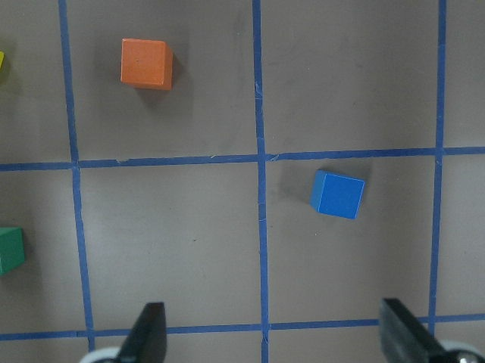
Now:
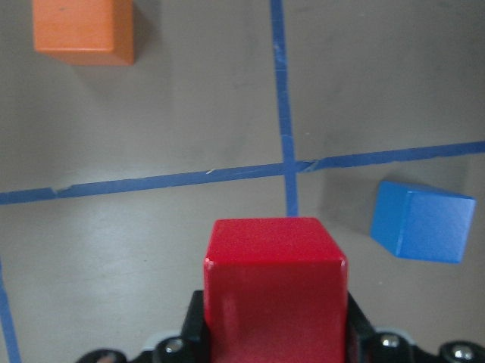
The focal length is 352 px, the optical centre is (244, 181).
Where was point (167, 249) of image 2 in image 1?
[183, 203]
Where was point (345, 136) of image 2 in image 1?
[296, 140]
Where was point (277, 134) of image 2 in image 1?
[255, 136]
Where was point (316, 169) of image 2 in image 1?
[277, 160]
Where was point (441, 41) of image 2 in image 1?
[358, 86]
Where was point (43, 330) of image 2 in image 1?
[102, 249]
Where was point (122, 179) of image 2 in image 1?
[159, 158]
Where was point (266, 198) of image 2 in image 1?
[246, 175]
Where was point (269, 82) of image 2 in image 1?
[251, 105]
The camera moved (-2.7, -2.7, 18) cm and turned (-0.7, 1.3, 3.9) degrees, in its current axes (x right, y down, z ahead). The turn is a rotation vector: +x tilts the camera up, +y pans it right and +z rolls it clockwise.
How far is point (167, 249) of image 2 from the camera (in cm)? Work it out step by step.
Same point in image 1: (183, 203)
Lens distortion: small
Without the rotation = (183, 203) rotated by (0.7, -1.3, -3.9) degrees = (176, 203)
Disparity in y = 203 - 249 = -46 px
Pixels from centre = 203 - 181 = 22 px
Depth = (focal length · move down - pixels from centre · move ahead) / disparity = (352 · (-2.7) - 22 · 18) / (-46) = (-950.4 - 396) / (-46) = -1346.4 / (-46) = 29.3 cm
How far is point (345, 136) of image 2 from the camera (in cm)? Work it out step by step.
Same point in image 1: (296, 140)
Lens distortion: small
Without the rotation = (296, 140) rotated by (0.7, -1.3, -3.9) degrees = (285, 133)
Disparity in x = 285 - 345 = -60 px
Pixels from centre = 285 - 244 = 41 px
Depth = (focal length · move right - pixels from centre · move ahead) / disparity = (352 · (-2.7) - 41 · 18) / (-60) = (-950.4 - 738) / (-60) = -1688.4 / (-60) = 28.1 cm
